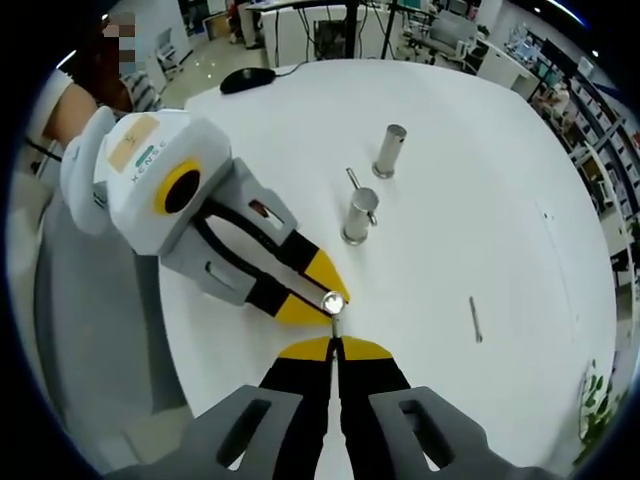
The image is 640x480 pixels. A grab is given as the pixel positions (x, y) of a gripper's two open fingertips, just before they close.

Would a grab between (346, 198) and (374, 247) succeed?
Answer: Yes

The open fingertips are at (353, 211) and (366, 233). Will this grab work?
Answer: No

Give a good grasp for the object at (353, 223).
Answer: [[340, 209], [378, 235]]

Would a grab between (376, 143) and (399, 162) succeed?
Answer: Yes

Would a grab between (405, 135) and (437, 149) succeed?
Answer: No

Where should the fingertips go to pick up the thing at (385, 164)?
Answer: [[371, 144], [407, 158]]

